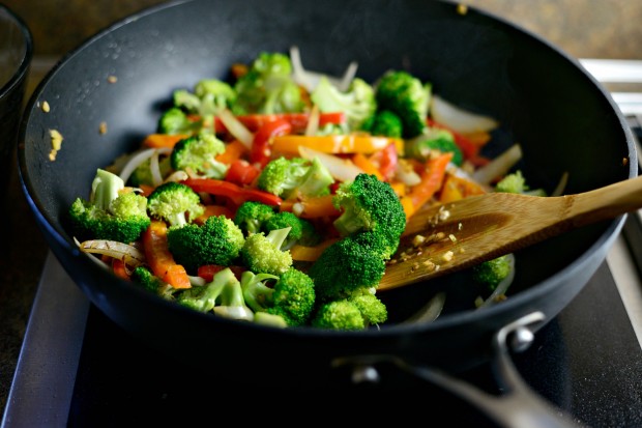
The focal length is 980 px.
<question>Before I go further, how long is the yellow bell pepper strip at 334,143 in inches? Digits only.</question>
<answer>2.7</answer>
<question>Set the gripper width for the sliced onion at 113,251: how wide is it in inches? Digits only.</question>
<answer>0.3</answer>
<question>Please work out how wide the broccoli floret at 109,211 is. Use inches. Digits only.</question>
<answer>1.5</answer>
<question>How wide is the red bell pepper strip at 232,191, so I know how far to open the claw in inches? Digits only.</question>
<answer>0.3</answer>
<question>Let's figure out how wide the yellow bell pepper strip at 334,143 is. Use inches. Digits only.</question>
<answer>0.4</answer>
